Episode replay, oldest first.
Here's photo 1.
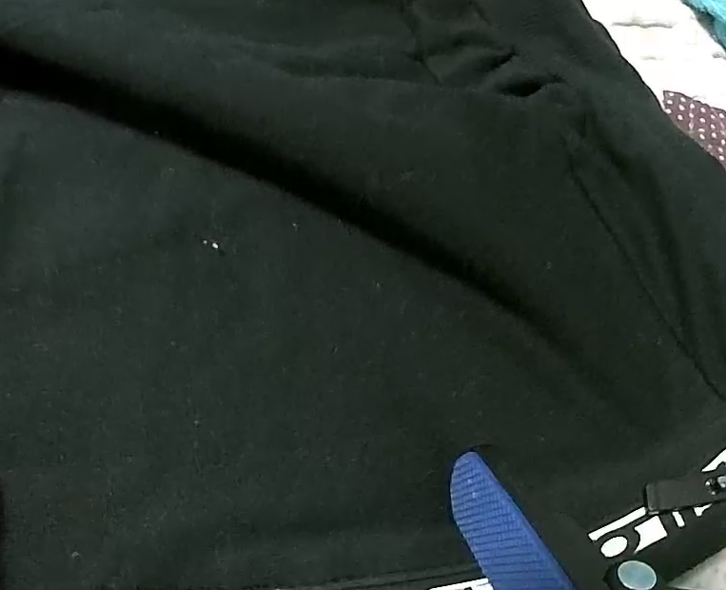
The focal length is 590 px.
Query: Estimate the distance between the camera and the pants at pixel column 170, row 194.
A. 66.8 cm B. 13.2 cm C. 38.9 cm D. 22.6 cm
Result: B
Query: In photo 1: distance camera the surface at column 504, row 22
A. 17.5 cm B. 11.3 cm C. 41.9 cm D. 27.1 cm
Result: A
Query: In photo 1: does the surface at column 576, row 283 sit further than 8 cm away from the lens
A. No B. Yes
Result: B
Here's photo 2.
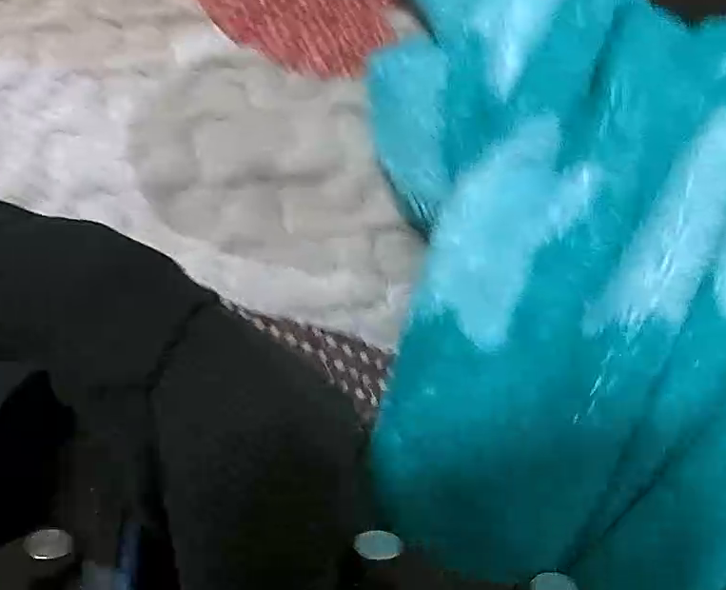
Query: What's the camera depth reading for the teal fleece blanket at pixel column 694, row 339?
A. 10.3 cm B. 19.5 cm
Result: A
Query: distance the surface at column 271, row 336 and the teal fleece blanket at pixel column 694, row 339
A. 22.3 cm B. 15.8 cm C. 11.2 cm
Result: C
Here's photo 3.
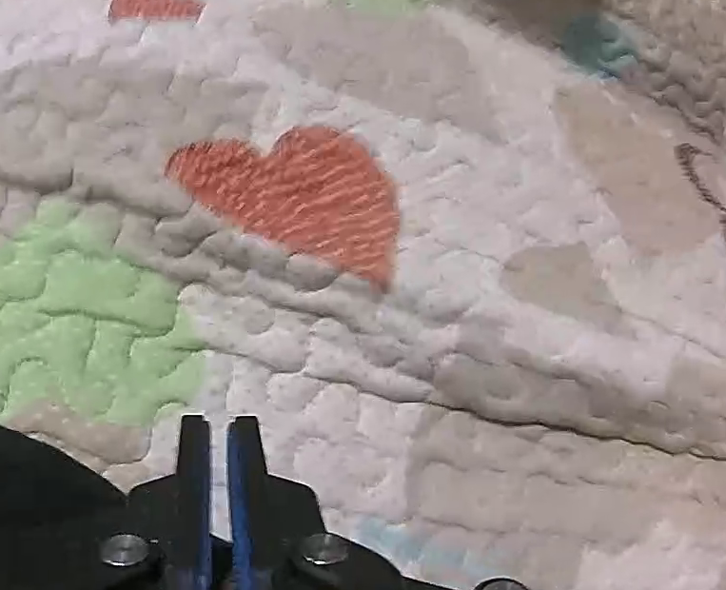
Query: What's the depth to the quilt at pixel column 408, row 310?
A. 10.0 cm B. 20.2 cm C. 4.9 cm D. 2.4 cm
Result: B
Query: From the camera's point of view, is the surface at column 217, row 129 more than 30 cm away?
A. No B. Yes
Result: A
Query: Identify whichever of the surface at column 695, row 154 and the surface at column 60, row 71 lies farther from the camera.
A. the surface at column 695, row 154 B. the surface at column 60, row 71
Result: A
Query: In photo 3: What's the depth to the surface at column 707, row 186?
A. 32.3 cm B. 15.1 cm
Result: A
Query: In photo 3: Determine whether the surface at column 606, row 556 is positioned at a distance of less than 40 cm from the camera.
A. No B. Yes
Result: B
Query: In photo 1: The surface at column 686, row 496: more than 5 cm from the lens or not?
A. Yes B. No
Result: A
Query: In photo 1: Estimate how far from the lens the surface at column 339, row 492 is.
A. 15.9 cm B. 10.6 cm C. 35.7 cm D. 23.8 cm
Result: B
